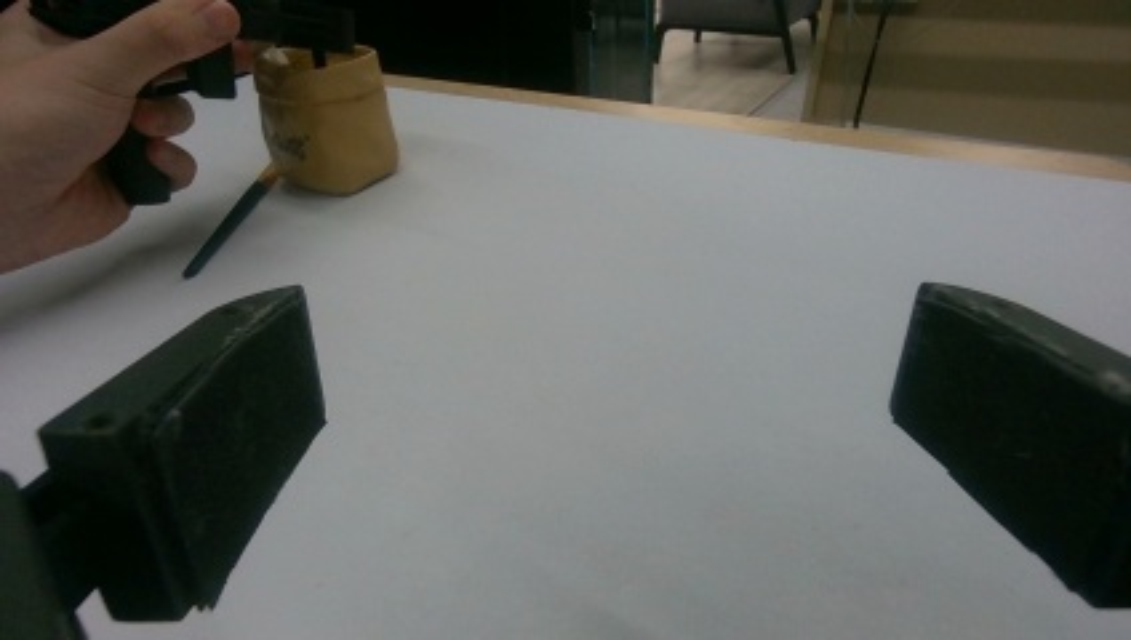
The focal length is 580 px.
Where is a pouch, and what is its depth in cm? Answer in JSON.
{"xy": [324, 105], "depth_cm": 33.6}
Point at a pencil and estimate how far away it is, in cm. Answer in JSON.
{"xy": [246, 206], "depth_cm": 35.7}
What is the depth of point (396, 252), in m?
0.31
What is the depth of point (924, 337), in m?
0.08
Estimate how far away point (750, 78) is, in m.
3.03
